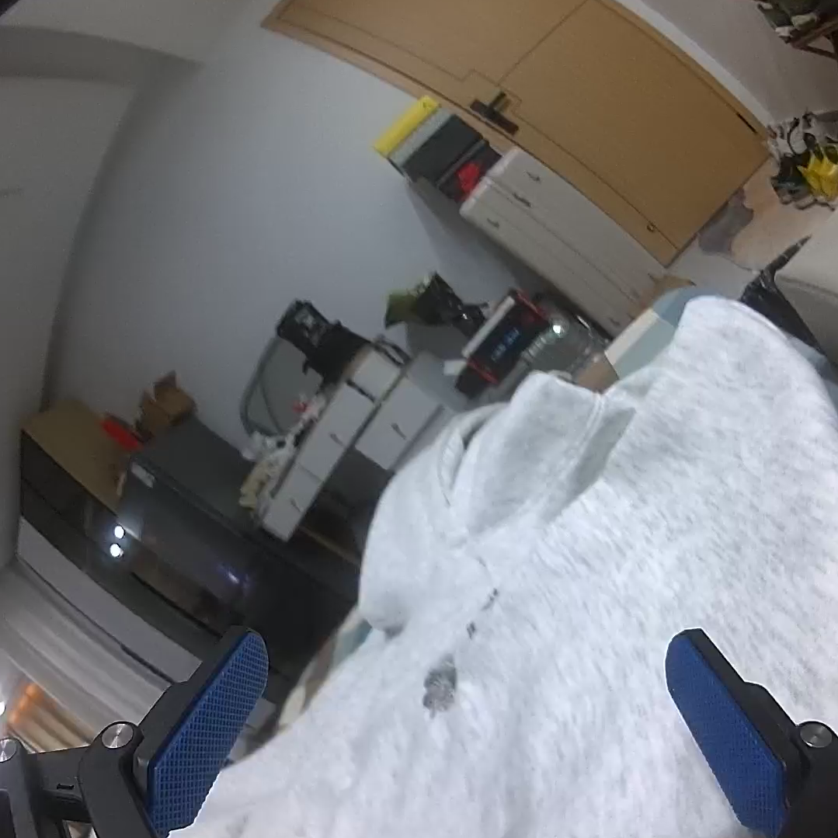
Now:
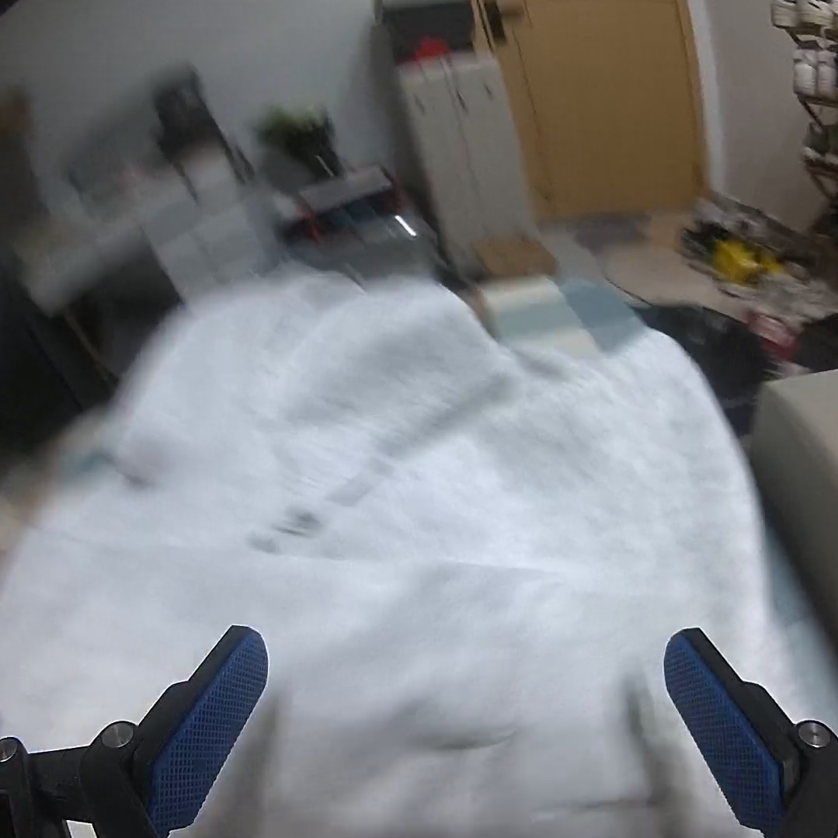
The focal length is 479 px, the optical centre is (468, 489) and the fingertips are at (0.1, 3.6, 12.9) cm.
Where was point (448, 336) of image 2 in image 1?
[551, 407]
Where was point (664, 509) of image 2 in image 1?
[750, 446]
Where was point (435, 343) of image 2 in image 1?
[545, 418]
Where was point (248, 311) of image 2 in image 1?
[422, 463]
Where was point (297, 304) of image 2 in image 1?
[451, 441]
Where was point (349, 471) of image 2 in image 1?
[525, 548]
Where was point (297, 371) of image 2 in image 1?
[466, 492]
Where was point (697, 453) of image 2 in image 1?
[762, 377]
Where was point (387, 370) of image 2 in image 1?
[524, 458]
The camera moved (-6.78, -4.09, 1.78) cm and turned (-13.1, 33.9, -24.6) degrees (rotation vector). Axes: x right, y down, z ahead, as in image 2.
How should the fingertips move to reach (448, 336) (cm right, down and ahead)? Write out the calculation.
Match in image 1: (551, 407)
Lens distortion: small
Corrected for the turn = (551, 407) rotated by (13.1, -33.9, 24.6) degrees = (317, 262)
Shift in x = 317 - 448 = -131 px
Pixels from centre = 317 - 468 = -151 px
Depth = (focal length * move right - pixels from centre * move ahead) / shift = (479 * (-6.78) - (-151) * 1.78) / (-131) = (-3247.62 - (-268.78)) / (-131) = -2978.84 / (-131) = 22.7 cm
Right of the camera ≈ -1.0 cm
Down from the camera ≈ -7.5 cm
From the fingertips = (right, down, depth) - fingertips = (-1.0, -7.5, 22.7) - (0.1, 3.6, 12.9) = (-1.1, -11.1, 9.8) cm
Would closing now pinch that exact spot? no
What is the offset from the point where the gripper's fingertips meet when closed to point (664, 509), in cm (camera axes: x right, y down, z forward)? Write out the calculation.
Match in image 1: (750, 446)
Lens distortion: too large to triangulate
Depth ≈ 18.3 cm
Right of the camera ≈ 8.0 cm
Down from the camera ≈ 0.8 cm
From the fingertips = (right, down, depth) - fingertips = (8.0, 0.8, 18.3) - (0.1, 3.6, 12.9) = (7.9, -2.8, 5.4) cm
Would closing now pinch that exact spot? no
